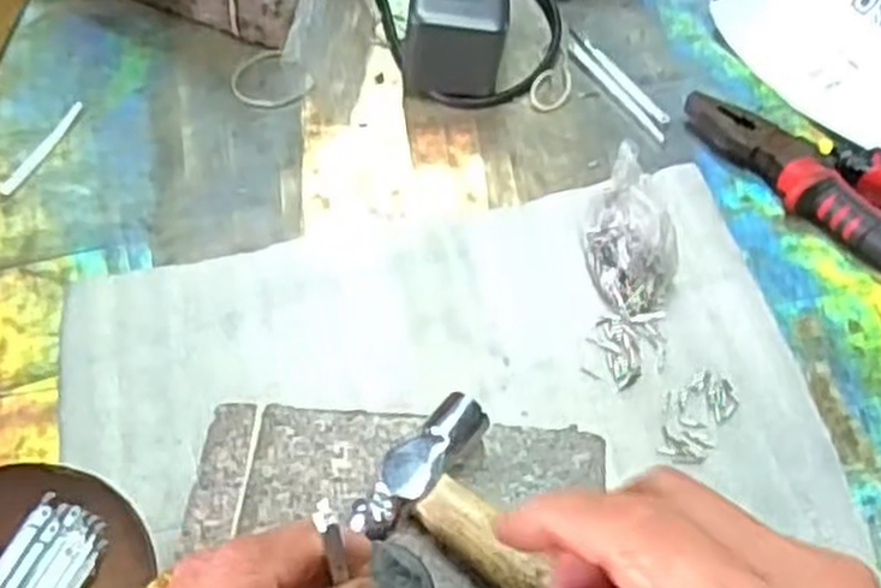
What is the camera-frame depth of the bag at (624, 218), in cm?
46.2
